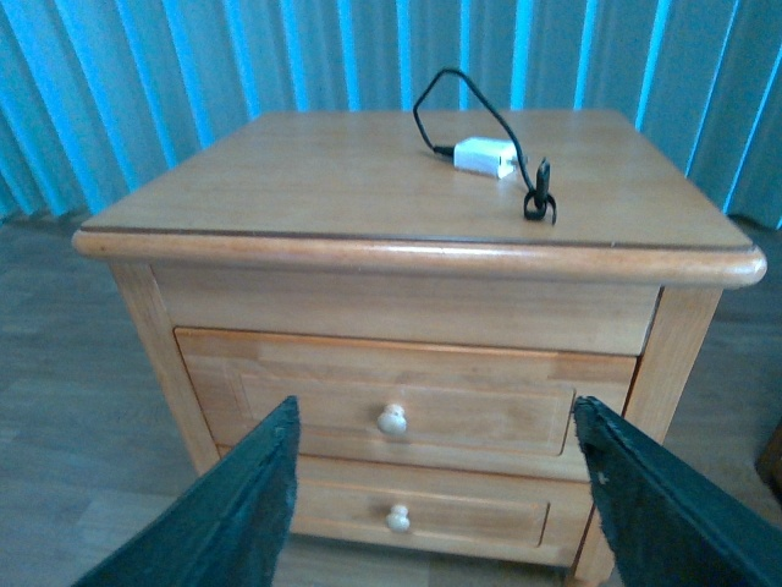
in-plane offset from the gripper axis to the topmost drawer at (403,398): right: 0.1 centimetres / down: 20.7 centimetres
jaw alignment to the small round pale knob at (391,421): left: 0.9 centimetres / down: 21.8 centimetres
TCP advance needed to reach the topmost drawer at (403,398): 23.7 centimetres
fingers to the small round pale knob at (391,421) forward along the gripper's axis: 22.1 centimetres
